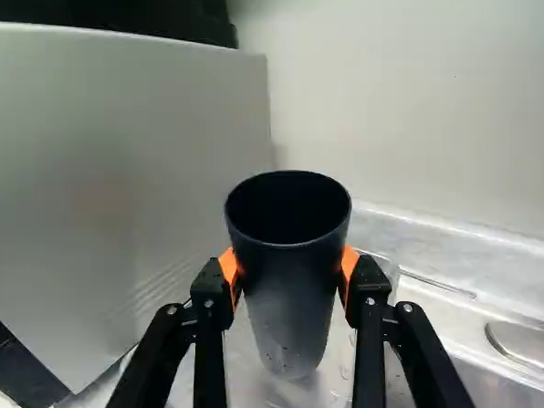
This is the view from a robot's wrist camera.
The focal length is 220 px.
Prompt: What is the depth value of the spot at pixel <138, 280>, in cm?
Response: 23.8

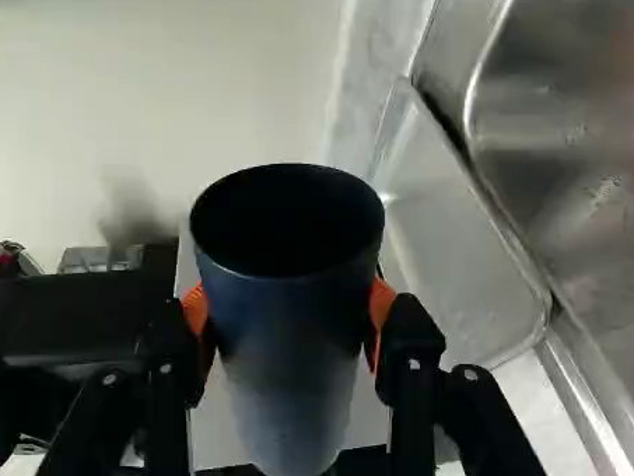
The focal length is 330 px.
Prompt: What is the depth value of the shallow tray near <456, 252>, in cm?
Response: 37.2

